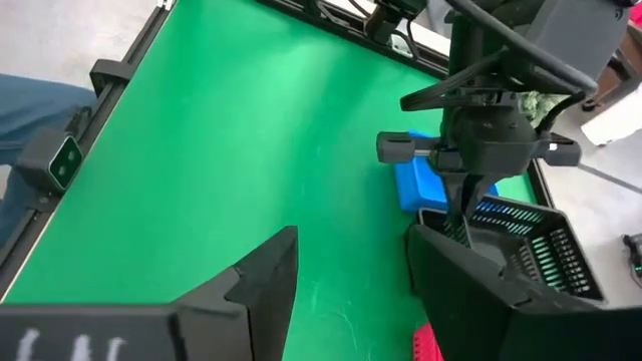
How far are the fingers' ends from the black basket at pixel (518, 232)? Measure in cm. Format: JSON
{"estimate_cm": 41.8}
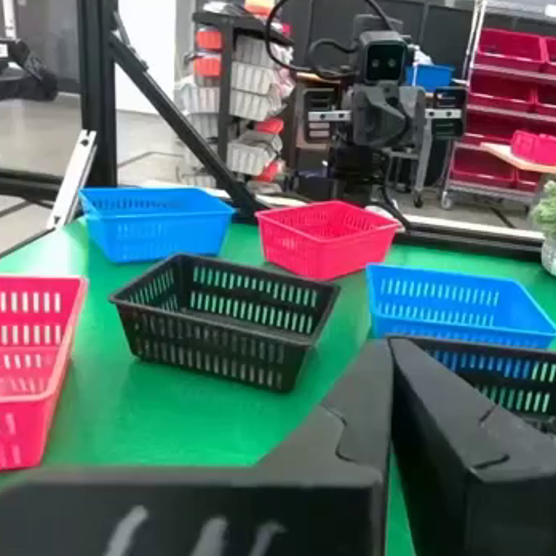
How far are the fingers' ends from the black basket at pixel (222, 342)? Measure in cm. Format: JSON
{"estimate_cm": 26.9}
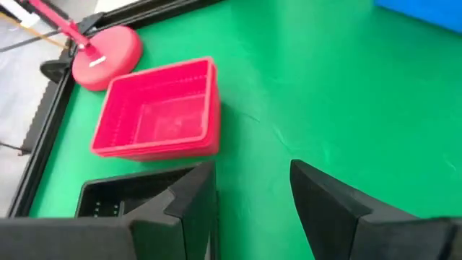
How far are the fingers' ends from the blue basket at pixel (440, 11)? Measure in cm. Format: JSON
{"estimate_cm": 32.4}
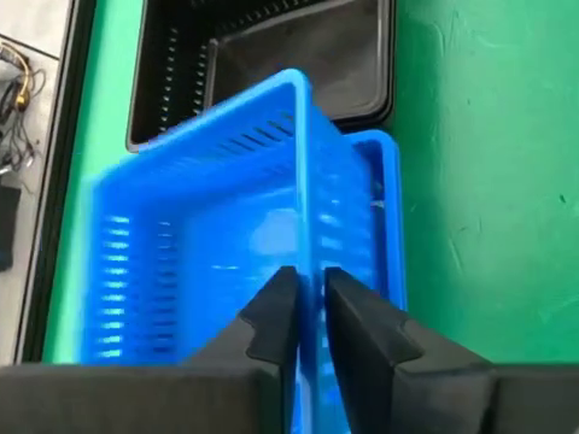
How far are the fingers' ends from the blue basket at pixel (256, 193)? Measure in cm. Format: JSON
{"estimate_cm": 8.8}
